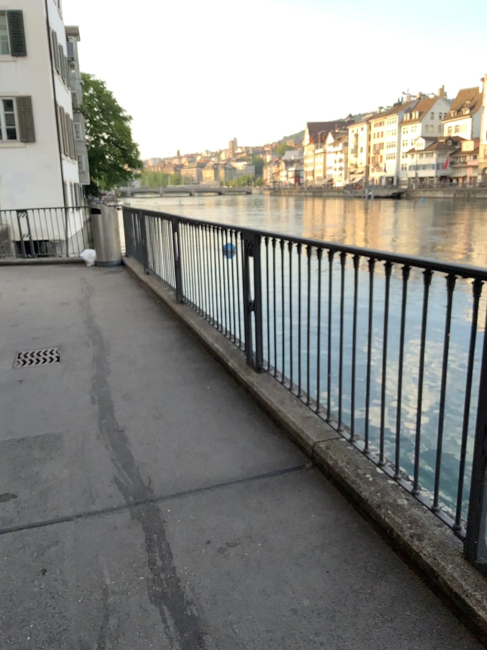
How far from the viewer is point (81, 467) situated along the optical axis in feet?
9.41

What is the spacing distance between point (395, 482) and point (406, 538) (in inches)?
12.3

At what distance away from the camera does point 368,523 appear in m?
2.32

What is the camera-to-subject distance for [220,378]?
4172mm

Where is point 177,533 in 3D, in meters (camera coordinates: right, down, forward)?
(-0.28, 0.89, 2.31)

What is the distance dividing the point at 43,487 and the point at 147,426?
779mm

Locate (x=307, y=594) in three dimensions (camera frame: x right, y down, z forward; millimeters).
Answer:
(223, 967, 1949)

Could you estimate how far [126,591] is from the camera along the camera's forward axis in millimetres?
1982

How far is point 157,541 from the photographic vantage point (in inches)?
89.1

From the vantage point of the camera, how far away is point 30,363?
472 centimetres

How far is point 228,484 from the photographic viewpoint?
2656 mm

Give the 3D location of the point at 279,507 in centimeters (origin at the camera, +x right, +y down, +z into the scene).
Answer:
(16, 83, 246)

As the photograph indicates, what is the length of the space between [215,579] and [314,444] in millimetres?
947

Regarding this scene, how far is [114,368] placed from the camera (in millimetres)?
4488

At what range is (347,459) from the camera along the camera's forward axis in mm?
2592

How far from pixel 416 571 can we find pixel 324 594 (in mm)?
367

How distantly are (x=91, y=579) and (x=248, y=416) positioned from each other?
1.57 metres
